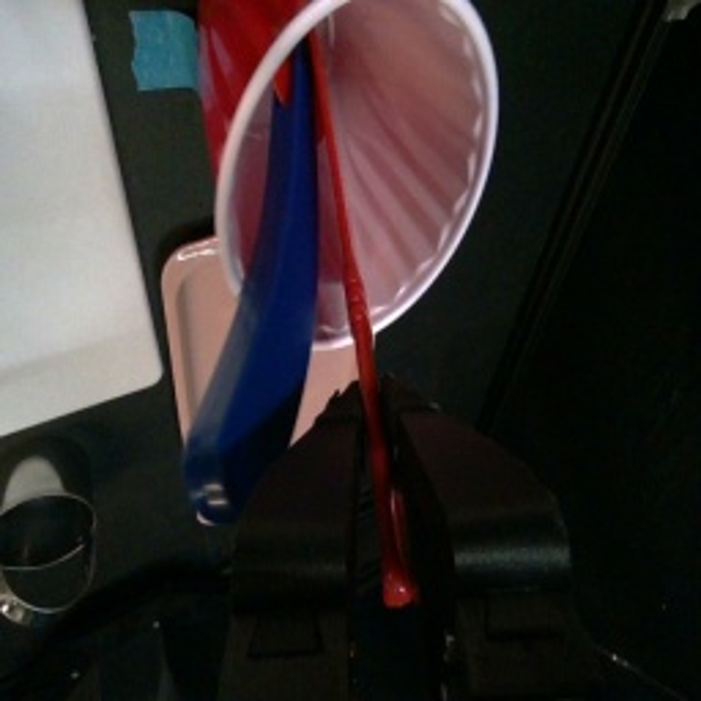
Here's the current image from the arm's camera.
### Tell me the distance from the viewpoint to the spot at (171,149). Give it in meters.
0.218 m

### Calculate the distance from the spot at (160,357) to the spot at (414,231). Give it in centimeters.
18.2 cm

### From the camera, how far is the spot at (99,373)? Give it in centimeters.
26.4 cm

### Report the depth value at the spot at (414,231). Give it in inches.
7.6 in

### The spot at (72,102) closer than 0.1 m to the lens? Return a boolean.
False

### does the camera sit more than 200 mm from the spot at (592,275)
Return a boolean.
True

